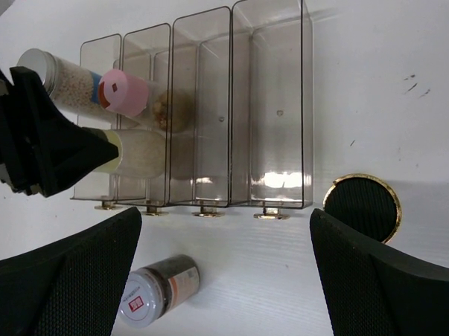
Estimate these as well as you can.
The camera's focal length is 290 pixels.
(1) How much left-right adjustment before the fingers are lined up with the black-capped bottle at (361, 208), in m? Answer in a sentence.
Solution: Seen from the wrist camera, the black-capped bottle at (361, 208) is offset from the fingertips by 0.075 meters right.
(2) Along the tool's pointing axis, how far past the tip is the black-capped bottle at (361, 208), in m? Answer in a sentence.
Solution: The fingertips would draw level with the black-capped bottle at (361, 208) after a forward move of 0.009 meters.
